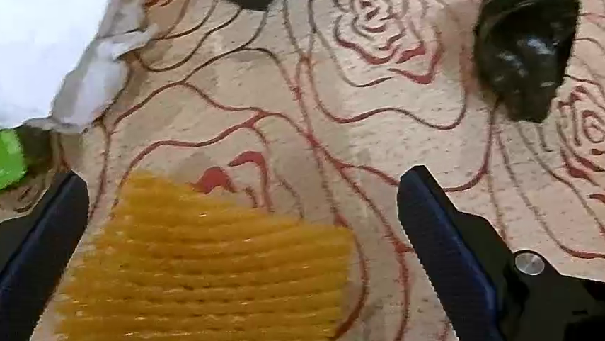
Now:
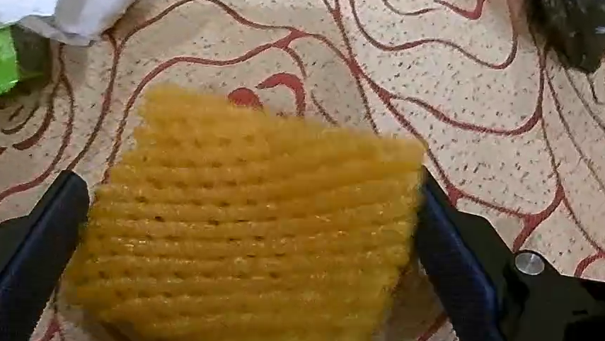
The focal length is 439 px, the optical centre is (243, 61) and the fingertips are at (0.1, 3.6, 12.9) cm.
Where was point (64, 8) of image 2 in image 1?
[59, 103]
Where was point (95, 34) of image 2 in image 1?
[88, 123]
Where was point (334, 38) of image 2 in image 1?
[294, 115]
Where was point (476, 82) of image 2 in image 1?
[425, 145]
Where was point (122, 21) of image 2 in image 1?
[111, 109]
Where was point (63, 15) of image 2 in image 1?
[58, 109]
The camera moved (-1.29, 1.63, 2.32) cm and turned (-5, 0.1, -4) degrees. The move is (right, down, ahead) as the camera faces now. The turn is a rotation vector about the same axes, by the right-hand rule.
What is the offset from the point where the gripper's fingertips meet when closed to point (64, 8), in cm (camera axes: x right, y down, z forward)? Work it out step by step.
In image 1: (59, 103)
Lens distortion: too large to triangulate
Depth by eye ≈ 14.5 cm
Right of the camera ≈ -6.3 cm
Down from the camera ≈ -1.9 cm
Offset = (right, down, depth) − fingertips = (-6.3, -1.9, 14.5) − (0.1, 3.6, 12.9) = (-6.4, -5.5, 1.6) cm
If I closed now, would that point be between the fingertips? no
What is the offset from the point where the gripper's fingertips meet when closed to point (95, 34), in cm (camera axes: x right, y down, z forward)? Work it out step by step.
In image 1: (88, 123)
Lens distortion: too large to triangulate
Depth by eye ≈ 15.7 cm
Right of the camera ≈ -5.5 cm
Down from the camera ≈ -1.0 cm
Offset = (right, down, depth) − fingertips = (-5.5, -1.0, 15.7) − (0.1, 3.6, 12.9) = (-5.6, -4.6, 2.8) cm
If I closed now, would that point be between the fingertips? no
